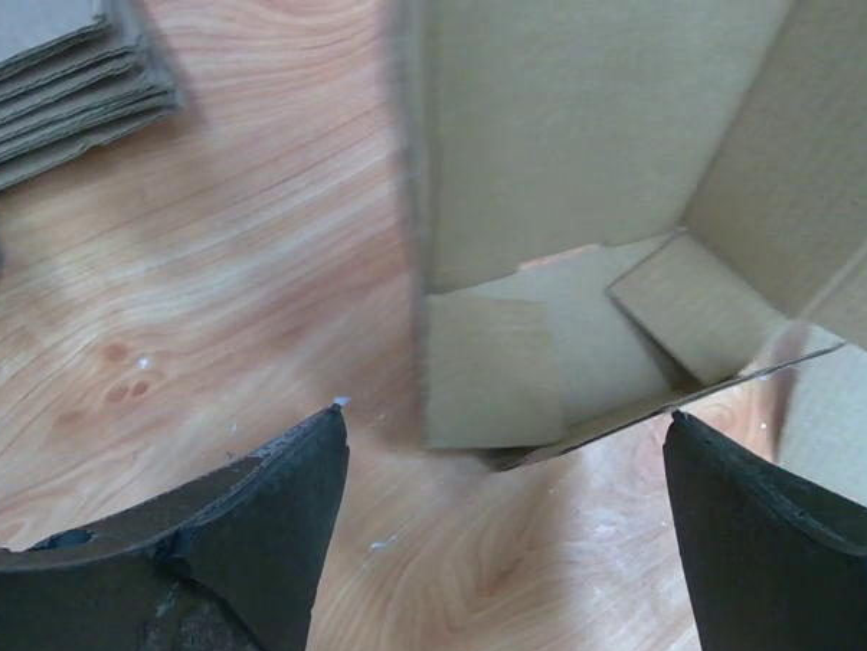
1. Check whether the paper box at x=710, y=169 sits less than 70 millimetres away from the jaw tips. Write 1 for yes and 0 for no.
0
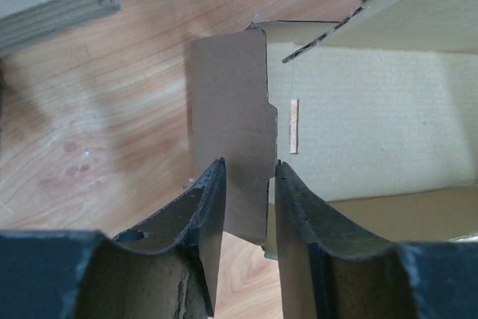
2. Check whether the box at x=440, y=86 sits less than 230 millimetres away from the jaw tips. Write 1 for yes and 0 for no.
1
